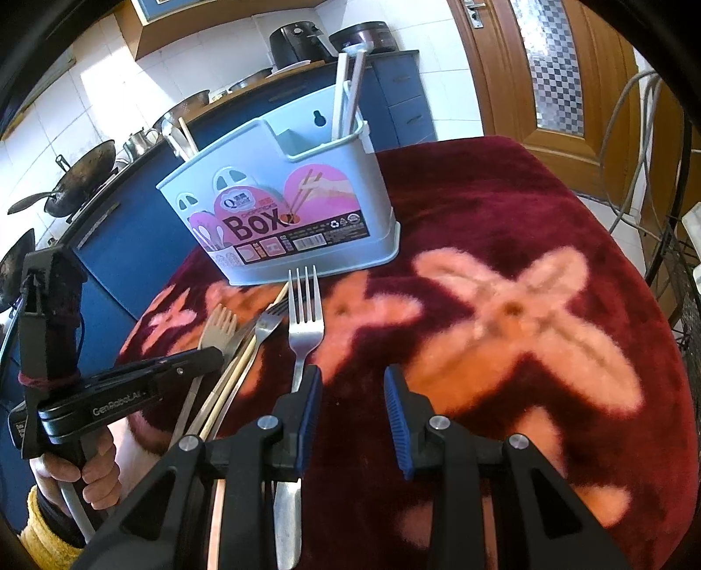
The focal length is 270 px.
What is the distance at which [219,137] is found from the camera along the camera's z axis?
0.56 metres

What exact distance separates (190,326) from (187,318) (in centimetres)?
2.2

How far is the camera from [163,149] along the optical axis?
46.1 cm

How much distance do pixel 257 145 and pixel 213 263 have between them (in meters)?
0.24

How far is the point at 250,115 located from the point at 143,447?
803mm

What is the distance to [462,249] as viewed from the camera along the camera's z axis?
0.20m

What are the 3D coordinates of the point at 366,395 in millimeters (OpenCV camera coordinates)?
(8, 48, 139)

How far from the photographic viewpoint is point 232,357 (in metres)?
0.19

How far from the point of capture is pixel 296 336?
183 mm

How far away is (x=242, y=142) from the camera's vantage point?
14.6 cm

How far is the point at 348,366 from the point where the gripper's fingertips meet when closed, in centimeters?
2.7

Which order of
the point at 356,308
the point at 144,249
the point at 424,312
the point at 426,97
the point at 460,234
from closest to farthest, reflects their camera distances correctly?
the point at 424,312
the point at 356,308
the point at 460,234
the point at 144,249
the point at 426,97

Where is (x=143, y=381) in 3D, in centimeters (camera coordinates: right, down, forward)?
(-11.5, 4.2, 11.1)

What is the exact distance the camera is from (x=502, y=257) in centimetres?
17.7

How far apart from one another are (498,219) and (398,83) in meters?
1.21

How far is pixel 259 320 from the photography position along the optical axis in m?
0.20

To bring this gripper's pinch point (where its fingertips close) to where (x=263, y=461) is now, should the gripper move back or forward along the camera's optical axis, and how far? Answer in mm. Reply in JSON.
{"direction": "back", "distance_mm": 67}

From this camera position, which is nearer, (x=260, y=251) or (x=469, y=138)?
(x=260, y=251)

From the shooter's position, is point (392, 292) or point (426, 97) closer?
point (392, 292)

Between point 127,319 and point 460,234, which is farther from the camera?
point 127,319

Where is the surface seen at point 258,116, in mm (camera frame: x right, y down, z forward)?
(-272, -550, 611)

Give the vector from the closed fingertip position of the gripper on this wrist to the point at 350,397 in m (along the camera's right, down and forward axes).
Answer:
(-0.002, 0.014, 0.012)

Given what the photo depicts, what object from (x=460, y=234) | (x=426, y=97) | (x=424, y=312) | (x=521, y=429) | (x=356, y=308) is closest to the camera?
(x=521, y=429)

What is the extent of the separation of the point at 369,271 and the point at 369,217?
0.145 ft

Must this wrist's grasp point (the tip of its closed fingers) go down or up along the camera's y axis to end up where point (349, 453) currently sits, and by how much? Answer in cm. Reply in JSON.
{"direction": "down", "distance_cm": 3.7}

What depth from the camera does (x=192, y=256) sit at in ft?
1.33

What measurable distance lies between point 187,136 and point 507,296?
325 millimetres
